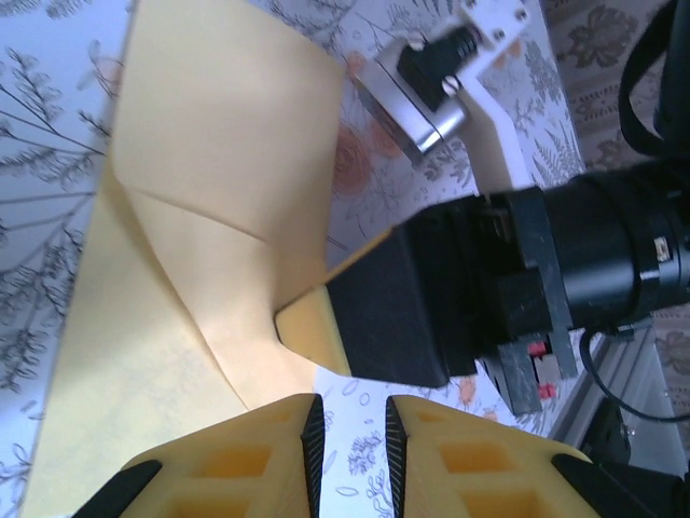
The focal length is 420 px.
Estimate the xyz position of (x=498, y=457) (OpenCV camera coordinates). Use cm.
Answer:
(2.5, 3.2, 6.9)

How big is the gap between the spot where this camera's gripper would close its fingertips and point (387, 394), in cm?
13.2

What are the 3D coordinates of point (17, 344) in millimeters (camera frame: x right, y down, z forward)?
(-97, 25, 121)

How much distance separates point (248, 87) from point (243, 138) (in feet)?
0.079

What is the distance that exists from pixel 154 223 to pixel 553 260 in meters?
0.133

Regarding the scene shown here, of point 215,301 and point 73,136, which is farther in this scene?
point 215,301

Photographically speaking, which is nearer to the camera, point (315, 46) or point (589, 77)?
point (315, 46)

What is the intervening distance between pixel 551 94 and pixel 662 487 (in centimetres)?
35.6

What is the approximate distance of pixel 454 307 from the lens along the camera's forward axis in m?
0.150

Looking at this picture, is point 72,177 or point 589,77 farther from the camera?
point 589,77

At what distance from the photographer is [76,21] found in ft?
0.462

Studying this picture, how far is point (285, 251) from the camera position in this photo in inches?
7.36

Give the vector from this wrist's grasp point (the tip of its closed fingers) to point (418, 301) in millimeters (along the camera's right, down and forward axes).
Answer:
(22, -20, 51)

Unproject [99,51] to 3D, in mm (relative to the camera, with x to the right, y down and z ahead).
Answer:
(-87, -73, 145)

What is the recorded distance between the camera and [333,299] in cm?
15.0

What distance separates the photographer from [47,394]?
0.125 meters

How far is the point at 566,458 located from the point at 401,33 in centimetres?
26.4

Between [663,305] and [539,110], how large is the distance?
29.8 centimetres

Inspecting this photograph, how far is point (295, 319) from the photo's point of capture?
164mm

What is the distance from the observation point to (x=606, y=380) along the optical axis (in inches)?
17.22

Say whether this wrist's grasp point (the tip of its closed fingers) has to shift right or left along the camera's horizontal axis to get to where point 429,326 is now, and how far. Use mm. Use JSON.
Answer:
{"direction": "right", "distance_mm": 26}

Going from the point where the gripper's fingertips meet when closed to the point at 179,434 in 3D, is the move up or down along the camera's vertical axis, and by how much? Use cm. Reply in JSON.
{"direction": "down", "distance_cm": 2.8}

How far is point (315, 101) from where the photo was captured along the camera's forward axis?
8.22 inches

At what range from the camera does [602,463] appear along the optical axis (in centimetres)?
38.4

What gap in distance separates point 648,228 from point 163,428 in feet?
0.587

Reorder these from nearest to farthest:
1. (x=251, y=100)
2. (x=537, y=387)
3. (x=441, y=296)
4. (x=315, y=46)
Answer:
(x=537, y=387)
(x=441, y=296)
(x=251, y=100)
(x=315, y=46)

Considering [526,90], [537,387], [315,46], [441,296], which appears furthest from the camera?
[526,90]
